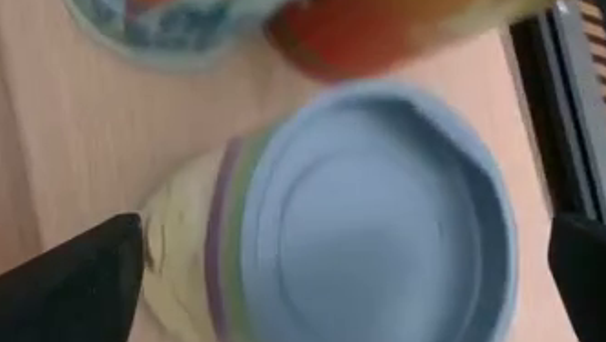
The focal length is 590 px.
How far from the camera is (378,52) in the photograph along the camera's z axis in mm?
187

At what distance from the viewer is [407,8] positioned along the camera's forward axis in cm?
15.6

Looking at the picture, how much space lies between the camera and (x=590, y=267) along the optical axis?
0.096 metres

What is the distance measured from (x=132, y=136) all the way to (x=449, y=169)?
9.8cm

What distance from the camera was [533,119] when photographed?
0.317 meters

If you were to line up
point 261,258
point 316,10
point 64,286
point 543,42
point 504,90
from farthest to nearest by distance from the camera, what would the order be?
point 543,42 → point 504,90 → point 316,10 → point 261,258 → point 64,286

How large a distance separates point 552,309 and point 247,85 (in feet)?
0.554

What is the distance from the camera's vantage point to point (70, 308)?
0.079 meters

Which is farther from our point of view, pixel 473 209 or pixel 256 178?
pixel 473 209

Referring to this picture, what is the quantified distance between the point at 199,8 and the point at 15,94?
0.218 ft

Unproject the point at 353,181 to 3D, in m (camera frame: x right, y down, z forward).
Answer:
(0.010, 0.002, 0.116)

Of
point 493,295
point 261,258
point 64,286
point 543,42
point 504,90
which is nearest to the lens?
point 64,286

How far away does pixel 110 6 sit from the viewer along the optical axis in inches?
6.01

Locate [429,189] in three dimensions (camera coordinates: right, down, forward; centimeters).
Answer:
(2.7, 0.4, 12.5)

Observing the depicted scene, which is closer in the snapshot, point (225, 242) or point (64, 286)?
point (64, 286)

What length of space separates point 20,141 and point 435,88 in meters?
0.156

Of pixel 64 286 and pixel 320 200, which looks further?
pixel 320 200

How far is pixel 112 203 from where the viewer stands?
0.174 m

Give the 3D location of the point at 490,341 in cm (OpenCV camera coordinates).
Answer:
(3.8, 3.4, 12.1)

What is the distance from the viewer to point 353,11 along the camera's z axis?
0.558 feet

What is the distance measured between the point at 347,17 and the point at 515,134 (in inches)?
4.89

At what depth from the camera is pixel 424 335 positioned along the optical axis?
0.396 feet

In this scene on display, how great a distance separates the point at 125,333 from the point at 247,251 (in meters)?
0.024
